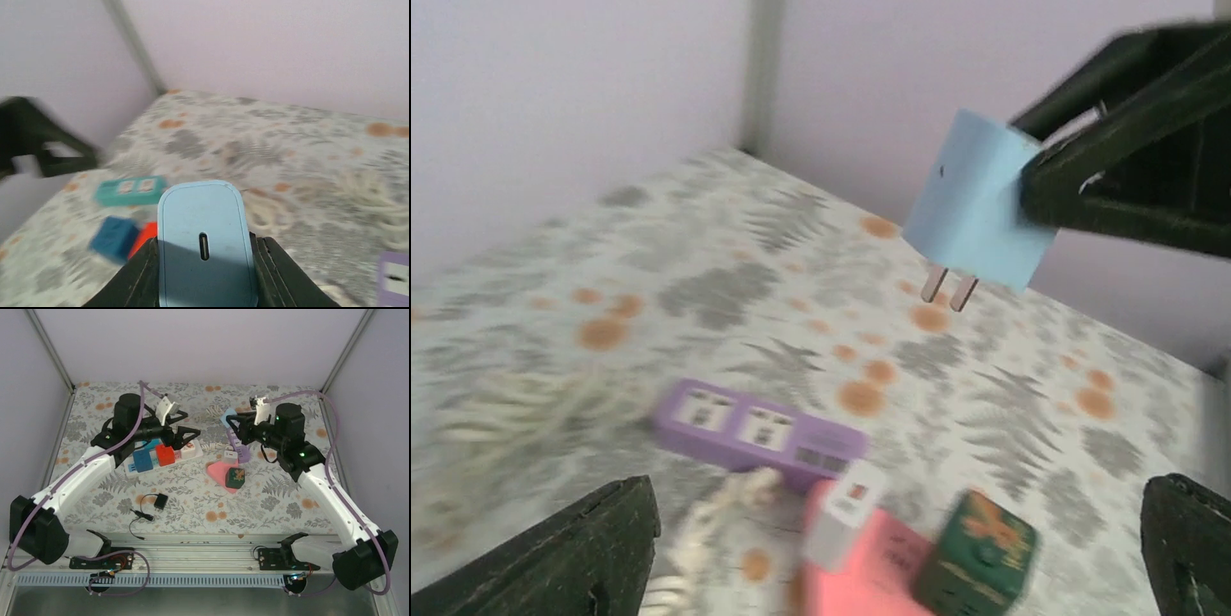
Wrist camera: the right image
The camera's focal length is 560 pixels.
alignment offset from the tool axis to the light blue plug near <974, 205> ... 0.02 meters right and 0.03 meters up
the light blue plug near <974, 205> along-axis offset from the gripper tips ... 0.08 meters
